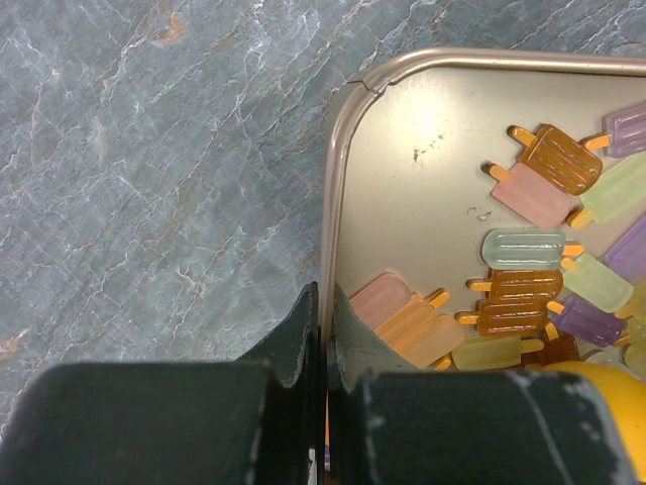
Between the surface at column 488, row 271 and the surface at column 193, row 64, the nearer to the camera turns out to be the surface at column 488, row 271.
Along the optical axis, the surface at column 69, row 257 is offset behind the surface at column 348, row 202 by 101 mm.
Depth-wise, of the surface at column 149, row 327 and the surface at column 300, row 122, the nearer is the surface at column 300, row 122.
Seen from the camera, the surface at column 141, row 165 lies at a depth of 231 mm.
